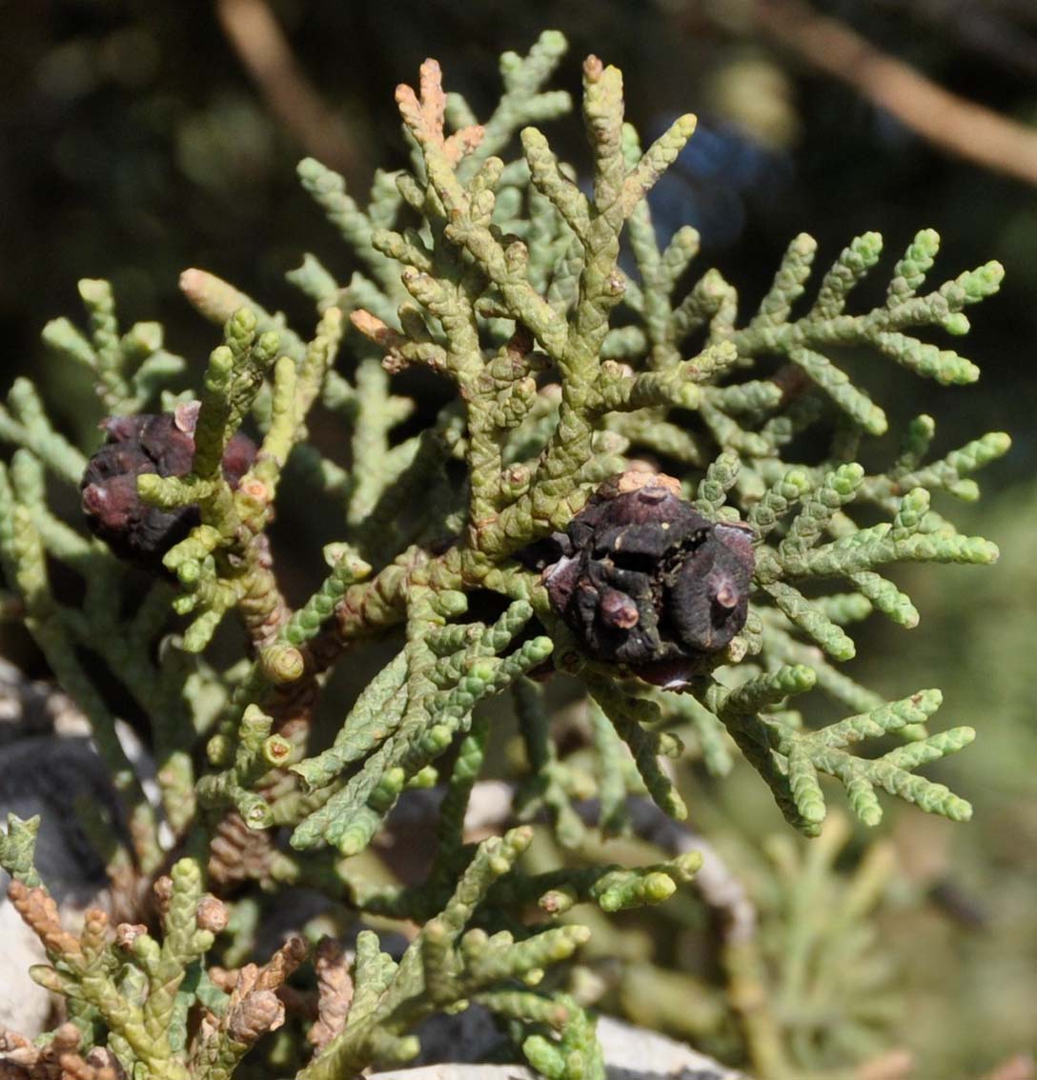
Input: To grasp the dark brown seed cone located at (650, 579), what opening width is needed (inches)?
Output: 0.4in
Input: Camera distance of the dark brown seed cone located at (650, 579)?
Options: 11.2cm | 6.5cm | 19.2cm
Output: 11.2cm
